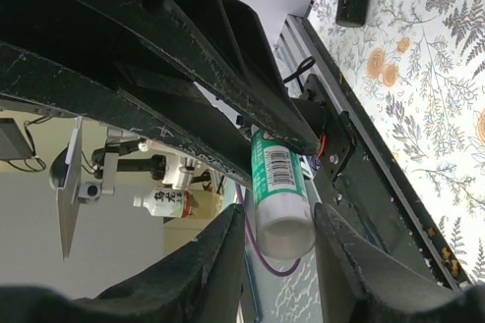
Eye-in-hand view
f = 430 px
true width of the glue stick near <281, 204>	2 cm.
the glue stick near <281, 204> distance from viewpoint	14 cm.
